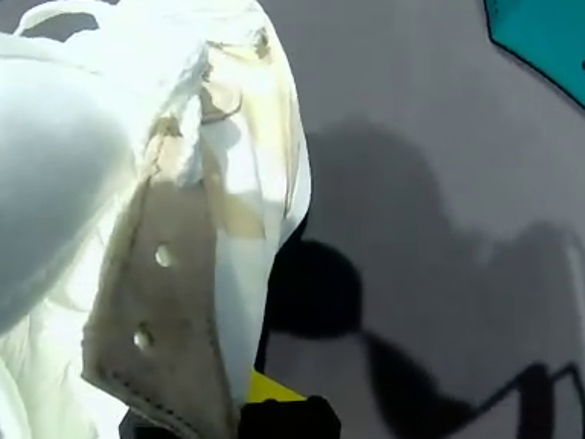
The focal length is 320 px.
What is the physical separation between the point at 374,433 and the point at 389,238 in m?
0.131

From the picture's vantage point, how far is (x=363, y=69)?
0.207m

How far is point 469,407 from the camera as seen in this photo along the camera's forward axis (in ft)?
0.594

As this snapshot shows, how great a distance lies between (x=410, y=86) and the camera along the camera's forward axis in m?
0.205

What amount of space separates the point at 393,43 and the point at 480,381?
249mm

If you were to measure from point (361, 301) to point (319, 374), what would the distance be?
5.3cm

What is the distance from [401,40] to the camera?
0.688 feet

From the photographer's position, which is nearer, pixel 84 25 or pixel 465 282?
pixel 465 282

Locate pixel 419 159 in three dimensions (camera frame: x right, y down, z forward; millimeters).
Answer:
(85, -40, 200)

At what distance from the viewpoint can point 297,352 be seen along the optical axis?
18.7 cm

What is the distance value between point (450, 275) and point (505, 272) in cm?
4.9

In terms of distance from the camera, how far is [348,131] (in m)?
0.201

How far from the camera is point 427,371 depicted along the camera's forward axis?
0.607 ft

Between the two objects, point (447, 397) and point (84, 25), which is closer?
point (447, 397)

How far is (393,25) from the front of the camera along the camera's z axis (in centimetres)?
21.1

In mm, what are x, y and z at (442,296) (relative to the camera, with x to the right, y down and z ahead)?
(99, 46, 190)
